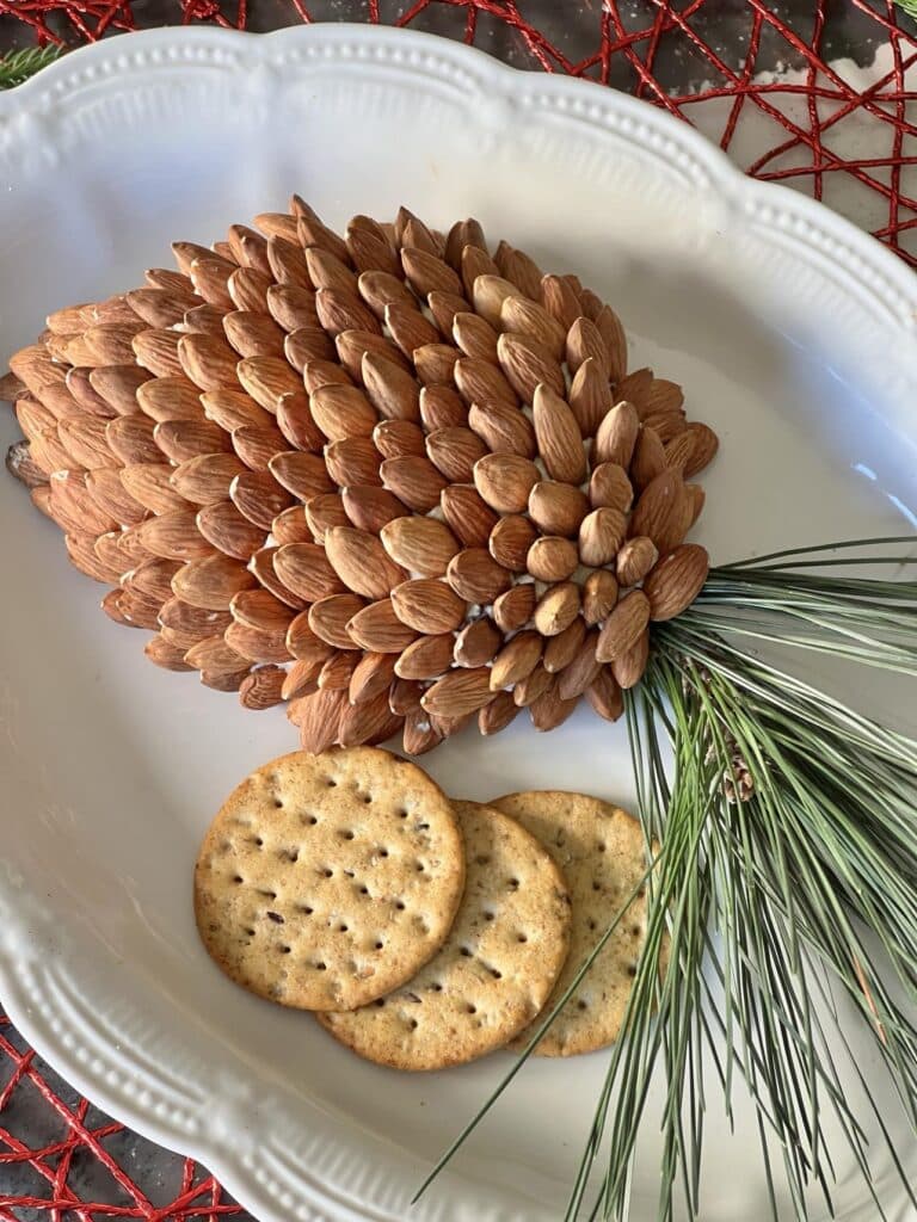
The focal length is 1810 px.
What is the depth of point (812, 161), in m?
0.47
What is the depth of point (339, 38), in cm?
44.9
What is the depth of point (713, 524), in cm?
43.9
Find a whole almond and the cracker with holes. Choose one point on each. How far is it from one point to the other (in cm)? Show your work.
Whole almond: pixel (558, 437), depth ≈ 37.7 cm
Cracker with holes: pixel (328, 878), depth ≈ 42.6 cm
Offset in the image plane ≈ 11.2 cm
Depth offset = 42.6 − 37.7 = 4.9 cm
Straight-line distance = √(offset in the image plane² + depth offset²) = √(11.2² + 4.9²) = 12.2 cm
